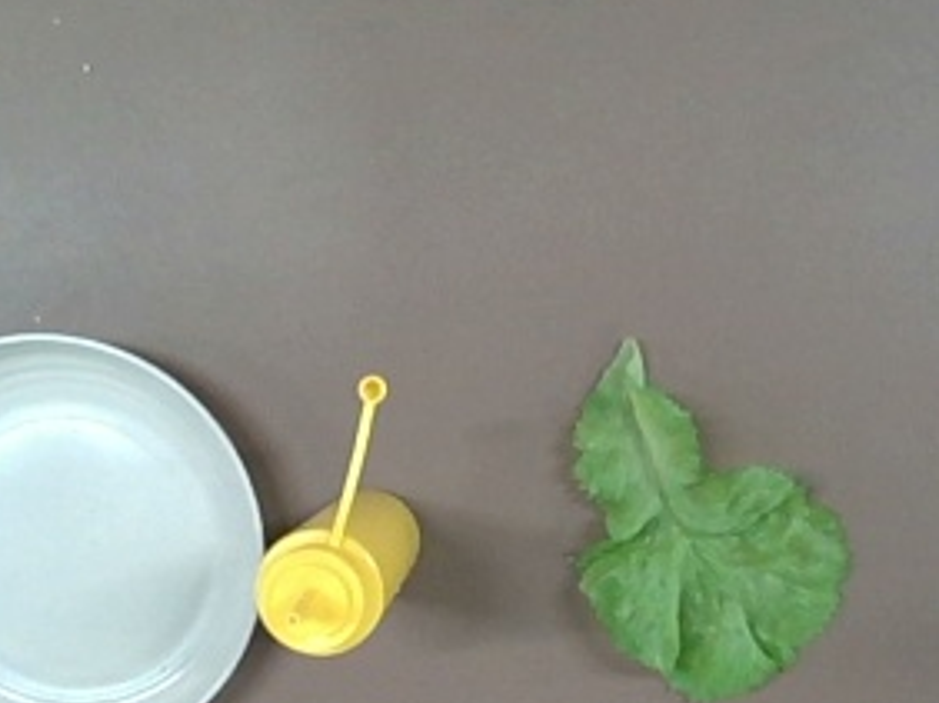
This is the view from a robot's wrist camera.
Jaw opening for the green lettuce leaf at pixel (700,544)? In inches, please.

3.8

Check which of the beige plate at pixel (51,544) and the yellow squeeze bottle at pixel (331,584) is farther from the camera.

beige plate

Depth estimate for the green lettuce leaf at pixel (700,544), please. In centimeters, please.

60.0

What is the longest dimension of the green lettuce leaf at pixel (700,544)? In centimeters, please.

14.4

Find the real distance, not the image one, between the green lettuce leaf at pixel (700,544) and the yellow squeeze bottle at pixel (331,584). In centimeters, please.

20.8

